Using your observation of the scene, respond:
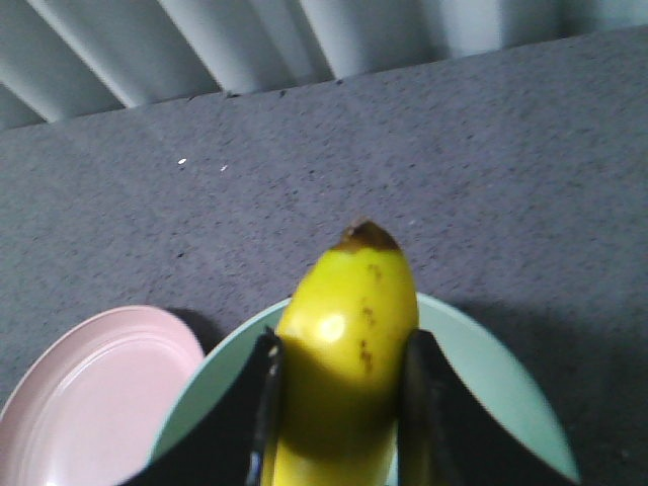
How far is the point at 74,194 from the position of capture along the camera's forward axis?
54.5 cm

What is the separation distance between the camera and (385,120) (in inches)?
16.88

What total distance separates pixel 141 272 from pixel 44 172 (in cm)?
25.2

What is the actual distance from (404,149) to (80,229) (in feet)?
1.107

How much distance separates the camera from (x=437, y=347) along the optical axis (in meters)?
0.096

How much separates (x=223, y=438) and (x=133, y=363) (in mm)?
348

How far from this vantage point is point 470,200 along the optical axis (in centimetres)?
35.9

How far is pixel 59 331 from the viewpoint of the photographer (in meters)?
0.443

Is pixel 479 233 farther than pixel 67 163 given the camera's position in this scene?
No

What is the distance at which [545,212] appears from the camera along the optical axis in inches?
13.11

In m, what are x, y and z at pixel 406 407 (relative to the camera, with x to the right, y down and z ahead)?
(0.015, 0.033, 0.093)

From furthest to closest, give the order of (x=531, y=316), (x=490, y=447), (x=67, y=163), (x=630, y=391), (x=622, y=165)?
(x=67, y=163)
(x=622, y=165)
(x=531, y=316)
(x=630, y=391)
(x=490, y=447)

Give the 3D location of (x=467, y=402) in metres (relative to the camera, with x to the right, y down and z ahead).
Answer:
(0.022, 0.027, 0.079)

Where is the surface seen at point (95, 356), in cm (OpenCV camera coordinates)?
(-18.7, 10.0, 40.2)

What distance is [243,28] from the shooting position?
0.489 meters

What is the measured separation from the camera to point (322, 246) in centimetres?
38.2

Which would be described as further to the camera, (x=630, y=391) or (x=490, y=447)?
(x=630, y=391)

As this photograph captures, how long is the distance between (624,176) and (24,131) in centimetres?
69.2

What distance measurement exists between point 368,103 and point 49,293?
349mm

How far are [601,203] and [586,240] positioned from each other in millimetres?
29

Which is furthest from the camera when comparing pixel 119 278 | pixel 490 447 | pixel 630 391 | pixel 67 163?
pixel 67 163

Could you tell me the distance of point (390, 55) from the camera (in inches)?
18.74

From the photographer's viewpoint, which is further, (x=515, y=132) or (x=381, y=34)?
(x=381, y=34)
